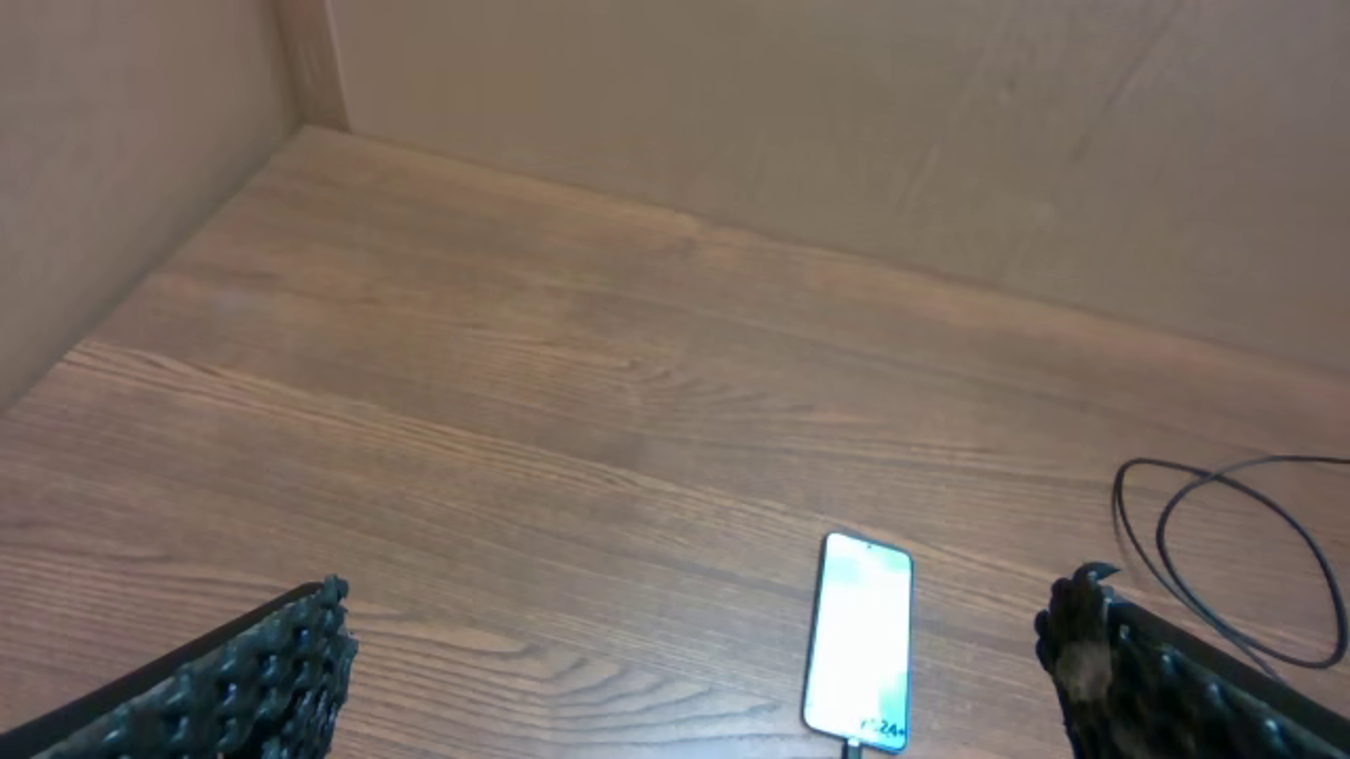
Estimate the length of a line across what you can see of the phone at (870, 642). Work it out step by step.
True size ≈ 7.7 cm
Edges: (813, 642), (908, 643)
Apparent size = √((908 - 813)² + (643 - 642)²) = 95 px
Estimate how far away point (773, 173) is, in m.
0.781
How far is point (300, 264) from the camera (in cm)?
68.6
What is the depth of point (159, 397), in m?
0.569
